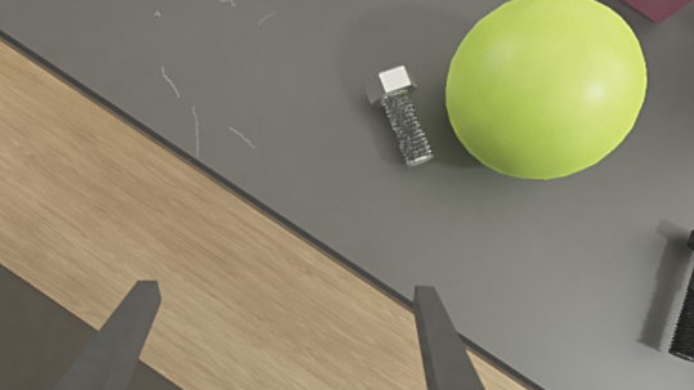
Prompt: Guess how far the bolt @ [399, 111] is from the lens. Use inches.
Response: 6.7 inches.

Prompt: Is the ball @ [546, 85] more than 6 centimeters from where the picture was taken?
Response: Yes.

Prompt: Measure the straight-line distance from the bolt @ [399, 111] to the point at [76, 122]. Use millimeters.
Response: 1032 millimeters.

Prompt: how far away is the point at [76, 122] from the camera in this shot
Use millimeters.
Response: 1007 millimeters.

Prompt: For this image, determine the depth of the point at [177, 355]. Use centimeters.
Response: 95.1 centimeters.

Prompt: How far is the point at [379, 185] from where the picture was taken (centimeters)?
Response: 17.5 centimeters.

